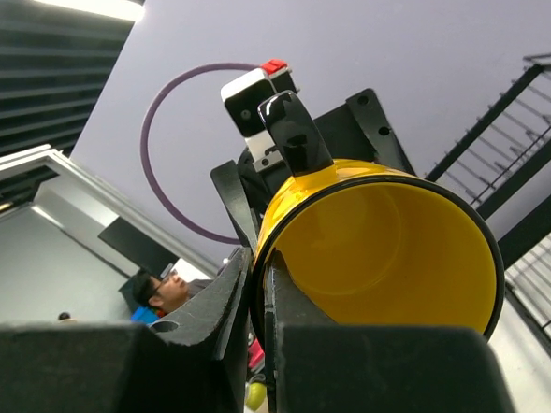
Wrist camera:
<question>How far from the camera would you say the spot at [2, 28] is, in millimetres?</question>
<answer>2031 millimetres.</answer>
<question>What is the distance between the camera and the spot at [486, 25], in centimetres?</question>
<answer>64.4 centimetres.</answer>
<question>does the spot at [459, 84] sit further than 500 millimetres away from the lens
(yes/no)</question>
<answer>Yes.</answer>
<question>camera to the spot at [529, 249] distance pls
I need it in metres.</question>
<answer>0.623 metres.</answer>
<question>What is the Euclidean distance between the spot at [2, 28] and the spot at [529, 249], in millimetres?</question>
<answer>2644 millimetres.</answer>
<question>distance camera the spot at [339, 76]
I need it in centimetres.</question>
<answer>71.3 centimetres.</answer>
